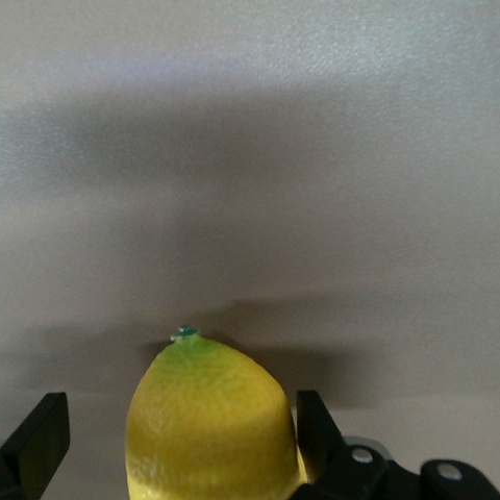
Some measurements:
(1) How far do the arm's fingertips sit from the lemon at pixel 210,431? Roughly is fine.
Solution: 4 centimetres
